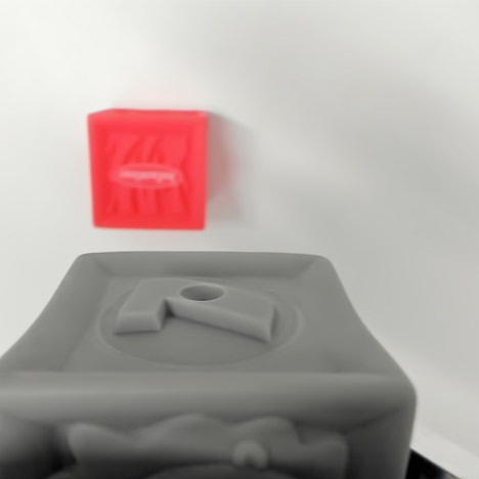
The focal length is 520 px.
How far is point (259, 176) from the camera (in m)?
0.29
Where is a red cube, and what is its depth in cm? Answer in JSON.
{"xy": [148, 154], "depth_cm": 24.0}
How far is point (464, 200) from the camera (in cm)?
29.6
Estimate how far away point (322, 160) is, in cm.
29.0
